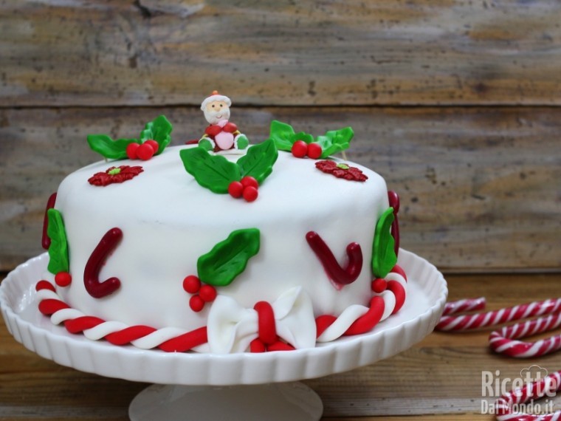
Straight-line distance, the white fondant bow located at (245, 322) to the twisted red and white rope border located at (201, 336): 3.2 cm.
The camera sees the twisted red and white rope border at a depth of 73.4 cm.
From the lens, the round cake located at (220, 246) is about 72.8 cm away.
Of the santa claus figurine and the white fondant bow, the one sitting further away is the santa claus figurine.
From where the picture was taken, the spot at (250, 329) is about 73.0 cm away.
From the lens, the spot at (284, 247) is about 74.8 cm away.
